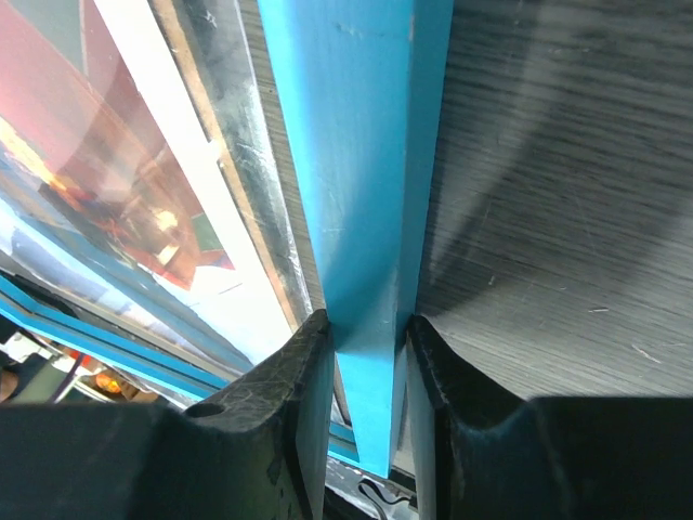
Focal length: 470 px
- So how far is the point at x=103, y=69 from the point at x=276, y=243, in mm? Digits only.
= 64
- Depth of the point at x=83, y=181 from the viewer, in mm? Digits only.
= 187
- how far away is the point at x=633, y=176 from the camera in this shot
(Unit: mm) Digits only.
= 72
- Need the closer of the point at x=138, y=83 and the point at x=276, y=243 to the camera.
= point at x=138, y=83
